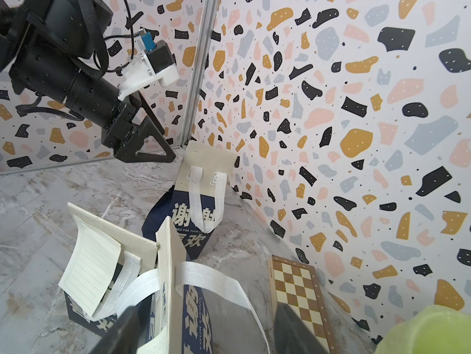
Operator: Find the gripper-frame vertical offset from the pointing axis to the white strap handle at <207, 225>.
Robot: It's 195 mm down in the gripper's frame.
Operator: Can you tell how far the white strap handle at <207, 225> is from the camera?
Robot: Somewhere near 482 mm.
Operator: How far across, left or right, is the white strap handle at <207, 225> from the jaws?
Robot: I'd say 5 mm left.
